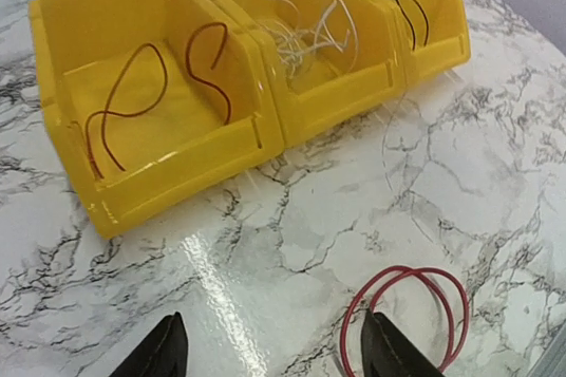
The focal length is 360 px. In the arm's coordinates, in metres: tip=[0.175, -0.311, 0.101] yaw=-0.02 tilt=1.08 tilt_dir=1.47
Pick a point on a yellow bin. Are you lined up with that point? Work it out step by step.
Yellow bin: pixel (175, 150)
Where the gripper would land if it went straight down: (247, 353)
Offset right in the image: about -0.044 m
Offset up in the image: about 0.097 m
Image right, in the arm's axes = (cos(yaw), sin(yaw)) = (cos(-0.02), sin(-0.02)) = (1.000, -0.020)
Image up, in the arm's axes = (-sin(yaw), cos(yaw)) = (0.020, 1.000)
Move = offset right * image right + offset up * image up = -0.044 * (1.000, -0.020) + 0.097 * (0.020, 1.000) = (-0.042, 0.098) m
Goal = tip + move = (0.175, -0.311) + (-0.042, 0.098) = (0.133, -0.213) m
Distance to move = sqrt((-0.042)^2 + 0.098^2) = 0.107 m
Lined up (within 0.02 m)? 0.107 >= 0.02, so no
